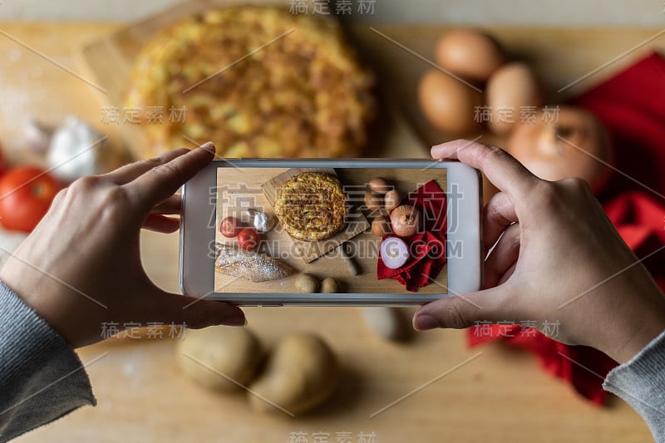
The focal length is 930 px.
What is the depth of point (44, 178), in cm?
87.9
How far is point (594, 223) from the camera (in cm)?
66.9
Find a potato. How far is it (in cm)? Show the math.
Position in the image: (296, 376)
Edges: (254, 409), (330, 349)
Span in pixels = √((330 − 254)² + (409 − 349)²) = 97 px
Physical span ≈ 8.7 cm
Distance from the camera = focal length × physical span ÷ span in pixels = 930 × 8.7 ÷ 97 = 83.4 cm
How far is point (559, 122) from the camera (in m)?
0.838
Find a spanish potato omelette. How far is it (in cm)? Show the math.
Position in the image: (253, 86)
Edges: (130, 77), (371, 95)
Span in pixels = √((371 − 130)² + (95 − 77)²) = 242 px
Physical span ≈ 22.1 cm
Distance from the camera = focal length × physical span ÷ span in pixels = 930 × 22.1 ÷ 242 = 84.9 cm
